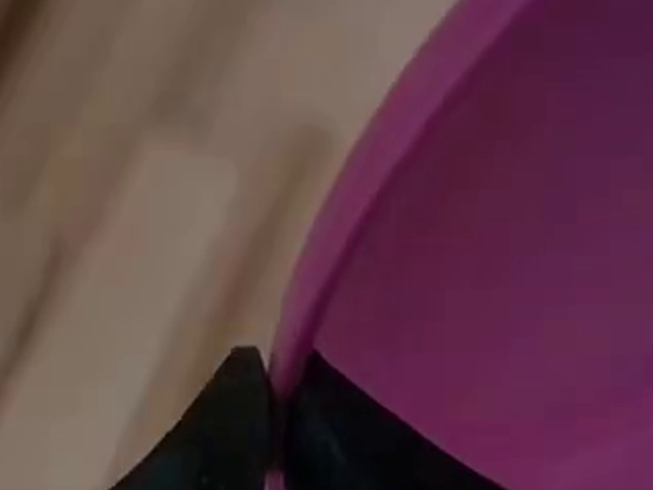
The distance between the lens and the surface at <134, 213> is 24.0 cm.
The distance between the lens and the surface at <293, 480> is 8.8 cm.
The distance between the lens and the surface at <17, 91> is 24.1 cm.
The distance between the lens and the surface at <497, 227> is 12.0 cm.
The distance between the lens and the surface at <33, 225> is 23.8 cm.
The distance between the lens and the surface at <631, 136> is 12.1 cm.
